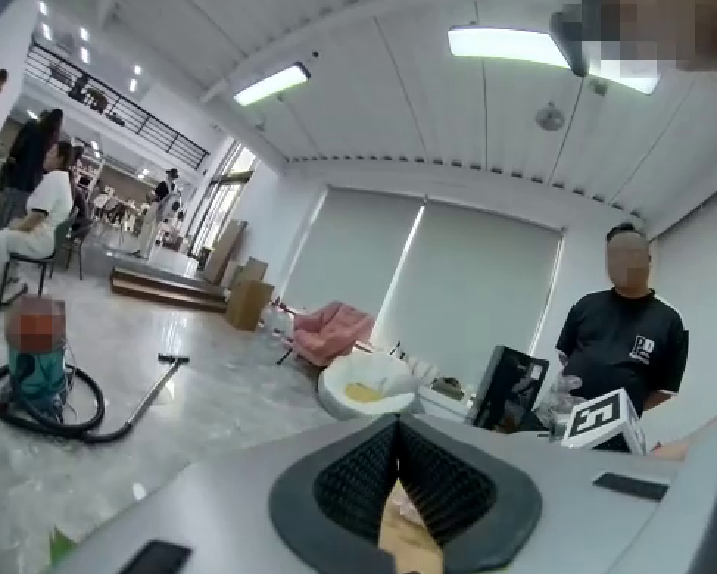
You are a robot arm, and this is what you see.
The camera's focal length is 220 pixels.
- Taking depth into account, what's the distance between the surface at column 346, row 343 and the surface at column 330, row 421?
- Looks like 0.87 m.
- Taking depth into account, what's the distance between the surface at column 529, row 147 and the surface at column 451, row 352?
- Looks like 2.26 m.
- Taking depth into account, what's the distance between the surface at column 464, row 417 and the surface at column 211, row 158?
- Looks like 9.61 m.
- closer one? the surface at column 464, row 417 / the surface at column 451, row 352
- The surface at column 464, row 417 sits closer.
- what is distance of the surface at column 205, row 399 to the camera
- Somewhere near 1.26 m.
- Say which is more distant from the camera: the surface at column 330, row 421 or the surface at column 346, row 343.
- the surface at column 346, row 343
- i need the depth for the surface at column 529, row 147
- Looks like 1.57 m.
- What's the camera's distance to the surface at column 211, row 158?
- Roughly 6.56 m.
